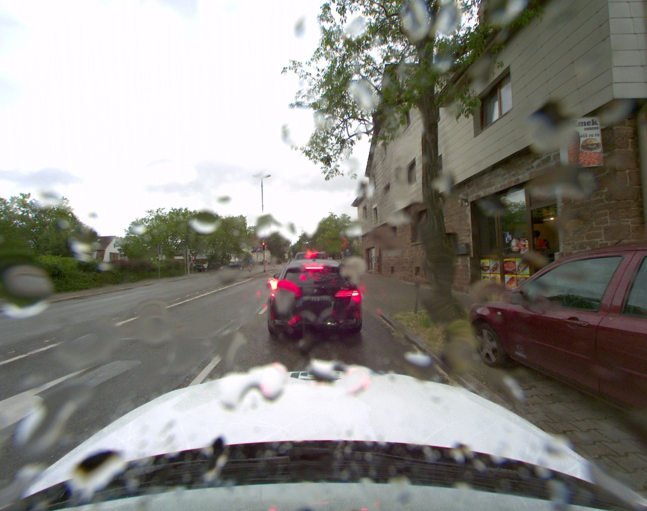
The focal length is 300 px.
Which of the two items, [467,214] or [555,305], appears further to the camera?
[467,214]

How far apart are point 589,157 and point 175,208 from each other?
200ft

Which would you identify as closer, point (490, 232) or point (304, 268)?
point (304, 268)

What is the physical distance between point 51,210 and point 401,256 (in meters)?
63.3

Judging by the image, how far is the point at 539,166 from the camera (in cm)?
714

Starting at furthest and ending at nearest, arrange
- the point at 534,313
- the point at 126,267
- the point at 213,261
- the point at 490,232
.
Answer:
the point at 213,261
the point at 126,267
the point at 490,232
the point at 534,313

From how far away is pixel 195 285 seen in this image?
1833cm

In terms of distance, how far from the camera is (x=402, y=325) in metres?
6.17

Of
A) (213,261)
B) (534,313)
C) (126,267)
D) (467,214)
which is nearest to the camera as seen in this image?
(534,313)

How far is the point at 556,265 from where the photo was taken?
3005 millimetres

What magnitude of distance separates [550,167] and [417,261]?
786 centimetres

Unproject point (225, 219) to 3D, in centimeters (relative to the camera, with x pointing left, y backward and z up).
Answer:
(1923, -5791, 691)

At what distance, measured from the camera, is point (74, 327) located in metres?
6.79

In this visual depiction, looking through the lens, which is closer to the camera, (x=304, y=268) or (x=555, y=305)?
(x=555, y=305)

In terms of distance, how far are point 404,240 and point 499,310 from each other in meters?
12.9

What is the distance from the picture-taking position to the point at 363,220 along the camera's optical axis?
83.6ft

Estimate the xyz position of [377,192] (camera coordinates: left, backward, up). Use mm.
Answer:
(-3618, -20514, 4217)

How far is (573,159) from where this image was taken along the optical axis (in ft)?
18.3

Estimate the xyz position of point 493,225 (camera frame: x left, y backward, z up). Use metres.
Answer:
(-5.03, -9.19, 0.89)

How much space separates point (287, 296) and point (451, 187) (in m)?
8.10

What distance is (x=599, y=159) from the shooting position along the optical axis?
561 cm

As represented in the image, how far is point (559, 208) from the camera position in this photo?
6628mm

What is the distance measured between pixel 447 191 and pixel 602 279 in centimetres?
953
